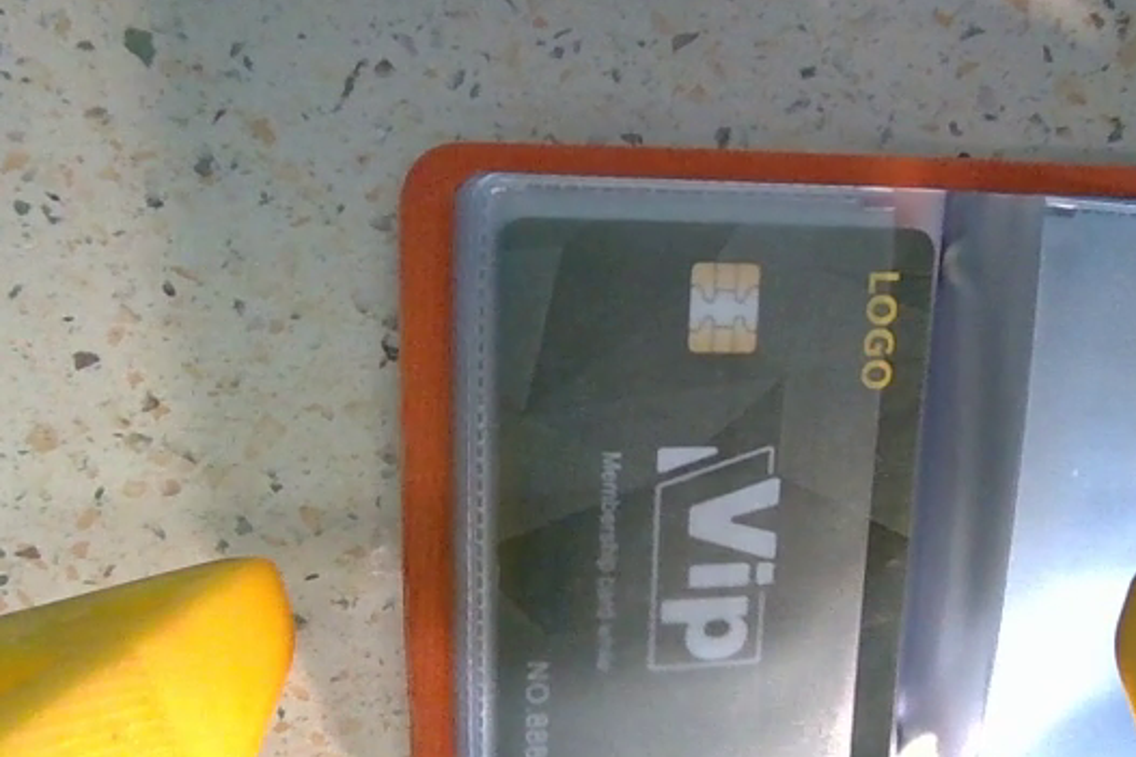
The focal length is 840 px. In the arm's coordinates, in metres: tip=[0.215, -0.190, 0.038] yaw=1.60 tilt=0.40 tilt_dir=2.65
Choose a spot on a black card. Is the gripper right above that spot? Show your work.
Black card: pixel (690, 520)
Spot straight below the gripper: (669, 534)
Offset right in the image ≈ 0.003 m
Offset up in the image ≈ 0.002 m
Image right, in the arm's axes = (cos(yaw), sin(yaw)) = (cos(1.60), sin(1.60)) = (-0.029, 1.000)
Image up, in the arm's axes = (-sin(yaw), cos(yaw)) = (-1.000, -0.029)
Move = offset right × image right + offset up × image up = 0.003 × (-0.029, 1.000) + 0.002 × (-1.000, -0.029) = (-0.002, 0.003) m
Goal = tip + move = (0.215, -0.190) + (-0.002, 0.003) = (0.213, -0.187) m
Length of the move = √((-0.002)² + 0.003²) = 0.004 m
Lined up (within 0.02 m)? 0.004 < 0.02, so yes
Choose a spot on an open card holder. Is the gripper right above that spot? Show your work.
Open card holder: pixel (427, 434)
Spot straight below the gripper: (669, 534)
Offset right in the image ≈ -0.032 m
Offset up in the image ≈ 0.014 m
Image right, in the arm's axes = (cos(yaw), sin(yaw)) = (cos(1.60), sin(1.60)) = (-0.029, 1.000)
Image up, in the arm's axes = (-sin(yaw), cos(yaw)) = (-1.000, -0.029)
Move = offset right × image right + offset up × image up = -0.032 × (-0.029, 1.000) + 0.014 × (-1.000, -0.029) = (-0.013, -0.032) m
Goal = tip + move = (0.215, -0.190) + (-0.013, -0.032) = (0.202, -0.222) m
Length of the move = √((-0.013)² + (-0.032)²) = 0.035 m
Lined up (within 0.02 m)? 0.035 ≥ 0.02, so no
